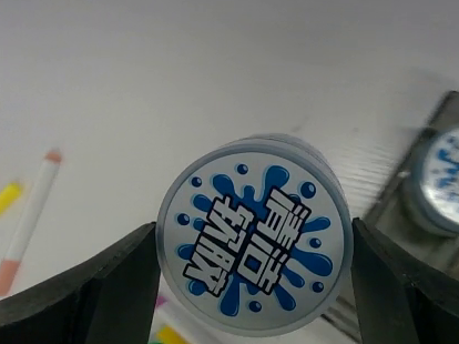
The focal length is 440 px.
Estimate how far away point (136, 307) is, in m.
0.12
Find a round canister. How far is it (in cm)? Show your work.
Location: (255, 238)
Opposite edges: (224, 146), (286, 332)
Span in pixels = sqrt((286 - 224)^2 + (332 - 146)^2) = 196 px
Real span ≈ 6.4 cm
Depth = focal length * real span / span in pixels = 440 * 6.4 / 196 = 14.4 cm
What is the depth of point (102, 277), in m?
0.10
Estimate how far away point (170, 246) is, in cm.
14.2
